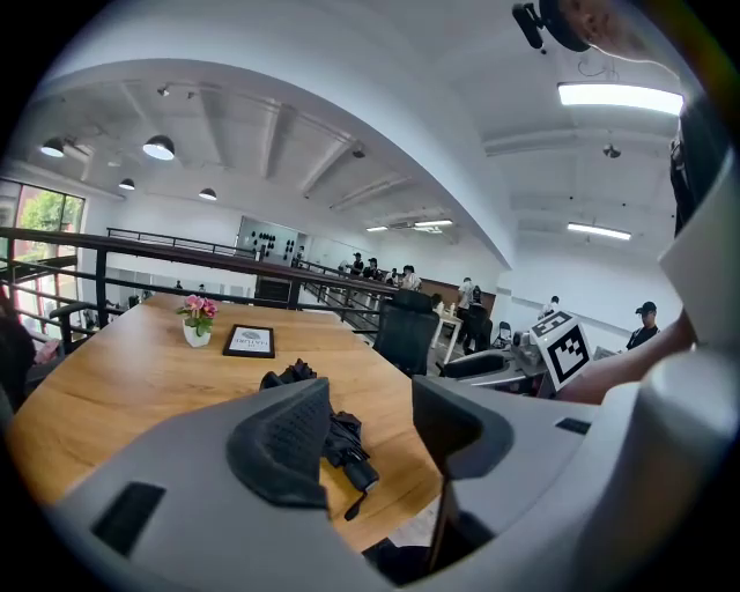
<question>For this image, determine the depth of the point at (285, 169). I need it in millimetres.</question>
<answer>Roughly 4088 millimetres.</answer>
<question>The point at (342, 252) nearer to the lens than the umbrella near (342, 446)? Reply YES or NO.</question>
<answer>NO</answer>
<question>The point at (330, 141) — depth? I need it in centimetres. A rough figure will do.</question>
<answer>Roughly 282 centimetres from the viewpoint.</answer>
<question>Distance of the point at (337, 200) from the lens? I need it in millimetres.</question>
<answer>5247 millimetres.</answer>
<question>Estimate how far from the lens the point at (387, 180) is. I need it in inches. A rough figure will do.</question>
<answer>Roughly 146 inches from the viewpoint.</answer>
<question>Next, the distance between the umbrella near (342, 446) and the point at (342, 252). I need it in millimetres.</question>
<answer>About 5466 millimetres, straight-line.</answer>
